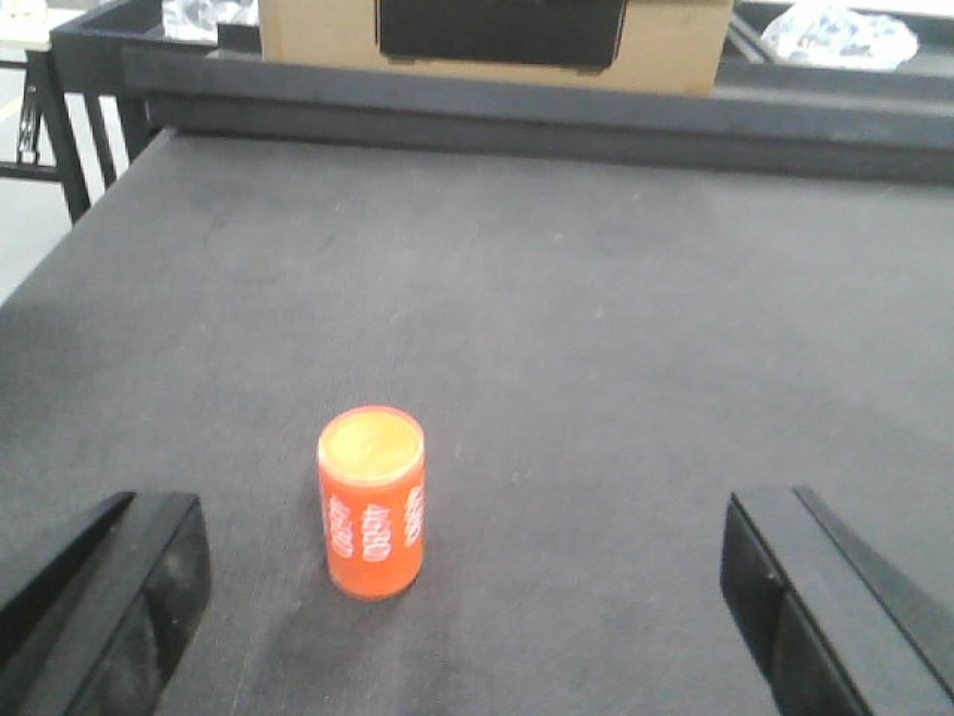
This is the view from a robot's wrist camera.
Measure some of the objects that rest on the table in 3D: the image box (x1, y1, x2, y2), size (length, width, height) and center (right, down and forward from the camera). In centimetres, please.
orange cylindrical container: [316, 406, 425, 600], [4.8, 4.5, 8.0], [-4.9, 7.0, 34.1] cm

